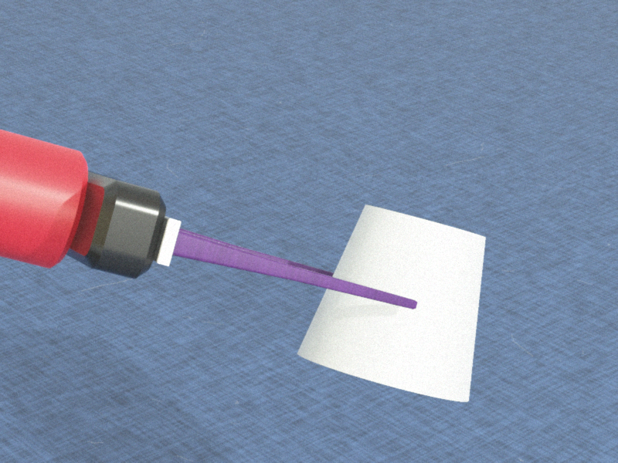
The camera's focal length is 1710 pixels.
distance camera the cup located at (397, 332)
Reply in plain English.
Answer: It's 800 mm away.
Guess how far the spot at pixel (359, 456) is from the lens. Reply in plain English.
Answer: It's roughly 1008 mm from the lens.
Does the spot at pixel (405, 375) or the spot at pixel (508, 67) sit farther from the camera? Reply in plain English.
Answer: My answer is the spot at pixel (508, 67).
